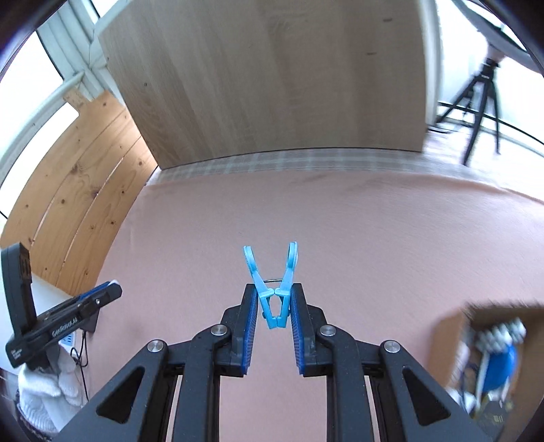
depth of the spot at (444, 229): 187 mm
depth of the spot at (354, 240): 220 mm
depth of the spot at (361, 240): 217 mm
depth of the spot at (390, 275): 188 mm
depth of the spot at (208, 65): 233 mm
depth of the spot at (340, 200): 251 mm
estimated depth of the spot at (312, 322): 82 mm
